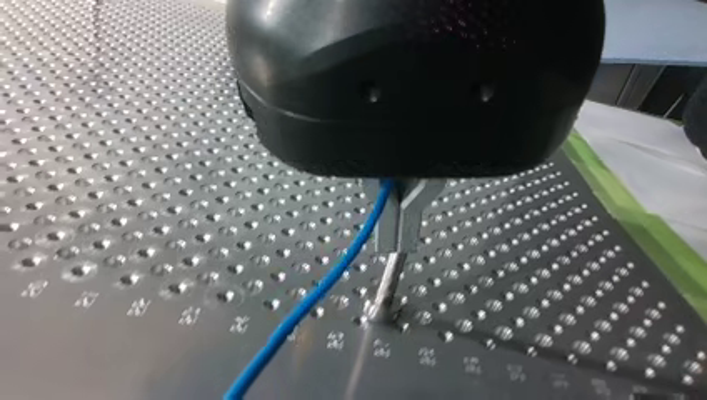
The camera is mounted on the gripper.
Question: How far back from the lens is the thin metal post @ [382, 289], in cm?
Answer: Roughly 22.6 cm from the viewpoint.

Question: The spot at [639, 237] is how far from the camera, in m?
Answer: The depth is 0.376 m.

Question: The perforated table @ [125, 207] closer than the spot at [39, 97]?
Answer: yep

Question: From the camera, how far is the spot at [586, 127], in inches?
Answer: Maybe 24.8 in.

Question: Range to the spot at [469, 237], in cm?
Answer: Estimated at 31.6 cm.

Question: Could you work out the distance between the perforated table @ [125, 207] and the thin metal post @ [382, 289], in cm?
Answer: Estimated: 13.9 cm.

